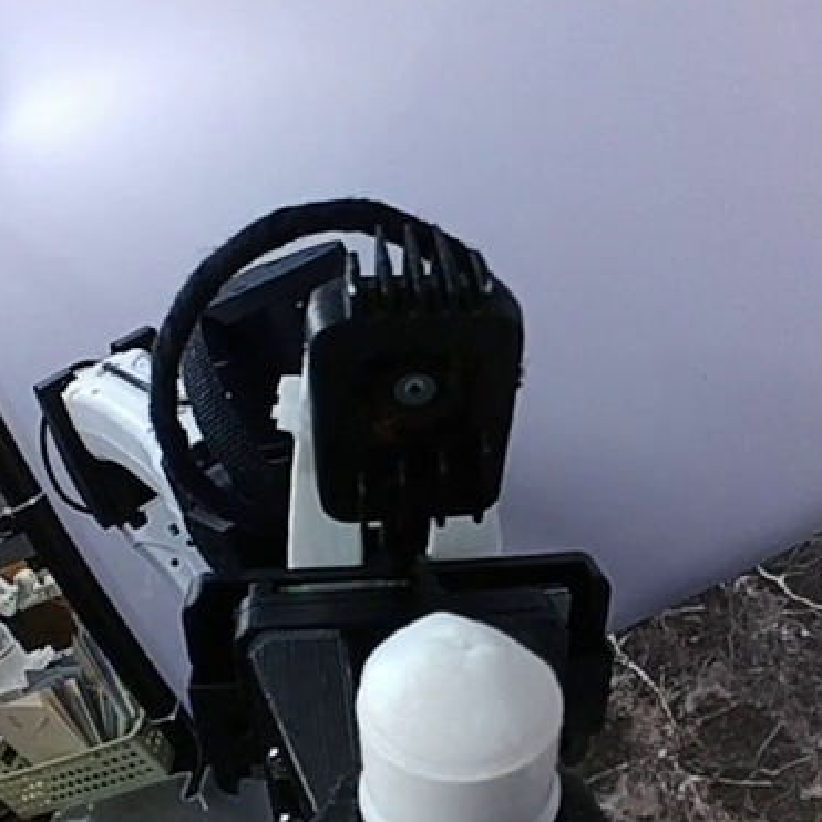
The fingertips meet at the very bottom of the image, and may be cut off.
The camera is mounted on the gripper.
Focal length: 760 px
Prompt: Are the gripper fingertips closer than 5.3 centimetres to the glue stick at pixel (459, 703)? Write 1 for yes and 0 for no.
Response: 1

